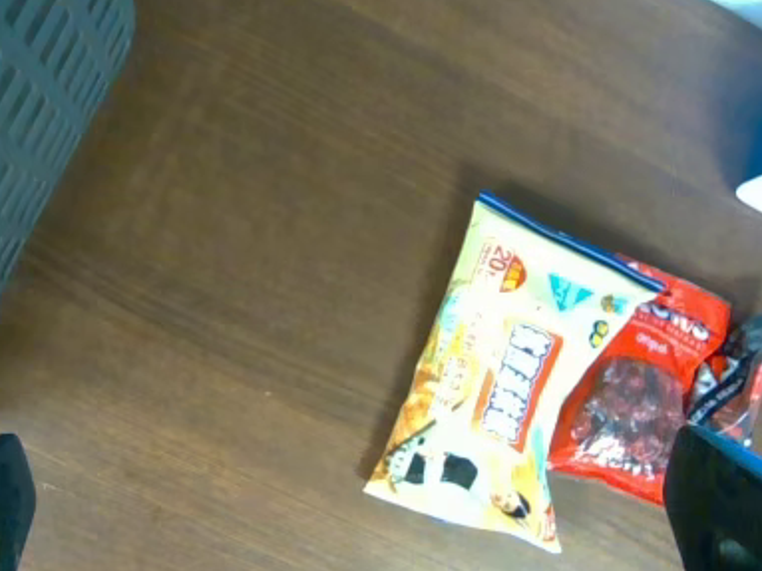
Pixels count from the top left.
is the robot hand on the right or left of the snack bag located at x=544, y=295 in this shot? Left
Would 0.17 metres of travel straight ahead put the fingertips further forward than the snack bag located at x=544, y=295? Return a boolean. False
